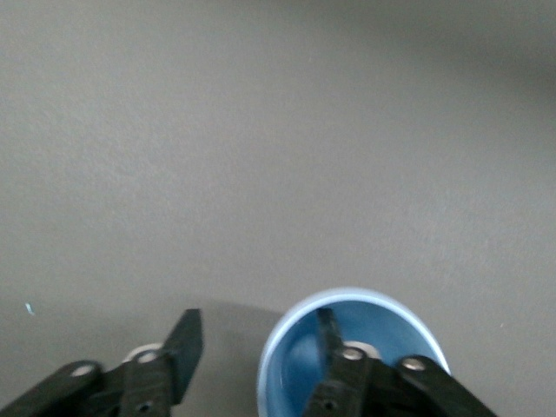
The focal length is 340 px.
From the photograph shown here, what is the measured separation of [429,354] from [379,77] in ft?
0.694

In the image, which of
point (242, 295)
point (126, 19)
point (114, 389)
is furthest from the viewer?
point (126, 19)

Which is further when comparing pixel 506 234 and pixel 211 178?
pixel 506 234

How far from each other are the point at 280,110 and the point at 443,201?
0.148 meters

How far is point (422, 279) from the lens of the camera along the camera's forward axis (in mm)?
254

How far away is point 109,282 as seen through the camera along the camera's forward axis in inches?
9.00

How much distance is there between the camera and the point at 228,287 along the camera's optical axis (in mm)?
237

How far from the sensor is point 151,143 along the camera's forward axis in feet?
0.810

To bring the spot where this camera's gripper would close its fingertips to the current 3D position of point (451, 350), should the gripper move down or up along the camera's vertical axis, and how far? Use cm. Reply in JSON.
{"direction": "down", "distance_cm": 4.1}

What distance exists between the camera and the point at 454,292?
0.256 meters

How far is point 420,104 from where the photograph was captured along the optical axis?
0.278m

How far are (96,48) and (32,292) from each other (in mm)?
183

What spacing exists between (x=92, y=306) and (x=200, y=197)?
10.3 centimetres

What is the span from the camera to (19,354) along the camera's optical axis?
21.6cm

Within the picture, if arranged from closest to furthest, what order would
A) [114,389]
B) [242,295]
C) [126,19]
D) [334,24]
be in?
[114,389]
[242,295]
[126,19]
[334,24]

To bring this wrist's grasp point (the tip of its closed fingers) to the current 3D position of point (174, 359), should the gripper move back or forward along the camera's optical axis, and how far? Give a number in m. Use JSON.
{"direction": "back", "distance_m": 0.042}

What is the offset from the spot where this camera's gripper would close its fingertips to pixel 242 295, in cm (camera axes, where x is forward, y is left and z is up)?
(7.3, 1.6, 0.3)

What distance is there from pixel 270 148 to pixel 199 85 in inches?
2.90

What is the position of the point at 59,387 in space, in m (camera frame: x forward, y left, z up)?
(0.100, 0.066, -0.053)

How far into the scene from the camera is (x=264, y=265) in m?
0.243

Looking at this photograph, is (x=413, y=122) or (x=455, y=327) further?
(x=413, y=122)

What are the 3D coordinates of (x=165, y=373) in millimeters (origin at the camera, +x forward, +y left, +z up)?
(110, 38, -53)

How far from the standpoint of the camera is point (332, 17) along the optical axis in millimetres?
281

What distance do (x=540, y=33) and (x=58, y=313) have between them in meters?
0.453

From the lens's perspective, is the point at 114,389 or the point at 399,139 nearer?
the point at 114,389

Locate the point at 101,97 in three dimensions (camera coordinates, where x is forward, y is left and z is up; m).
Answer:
(0.248, 0.133, 0.085)

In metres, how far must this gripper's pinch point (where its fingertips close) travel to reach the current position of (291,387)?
0.034
